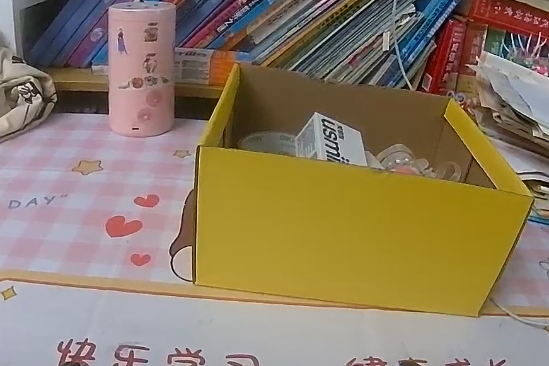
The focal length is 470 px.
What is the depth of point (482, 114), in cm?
60.7
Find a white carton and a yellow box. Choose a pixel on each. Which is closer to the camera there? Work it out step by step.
White carton: at (333, 139), depth: about 41.0 cm
Yellow box: at (355, 239), depth: about 32.0 cm
Comparison: 32.0 < 41.0
Closer to the camera: yellow box
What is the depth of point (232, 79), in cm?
41.9
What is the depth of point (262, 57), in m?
0.648
